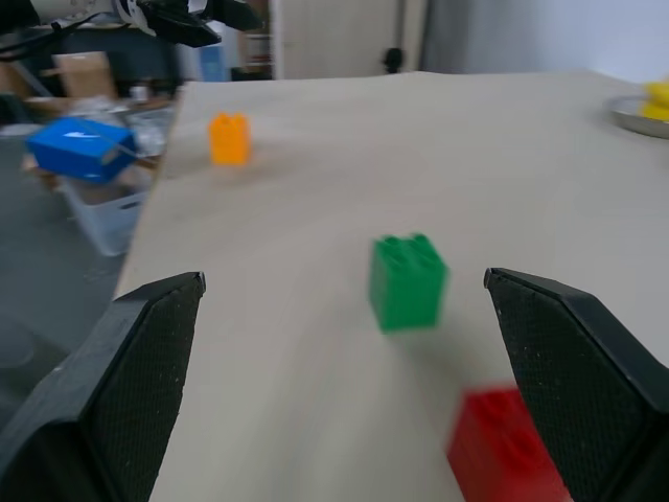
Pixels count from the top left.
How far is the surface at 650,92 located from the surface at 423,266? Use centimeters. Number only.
50.1
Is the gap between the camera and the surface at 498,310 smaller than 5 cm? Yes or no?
no
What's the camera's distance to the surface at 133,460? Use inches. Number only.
2.5
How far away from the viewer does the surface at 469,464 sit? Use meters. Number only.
0.141
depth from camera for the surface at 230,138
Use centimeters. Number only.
38.9
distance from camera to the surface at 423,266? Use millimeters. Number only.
206
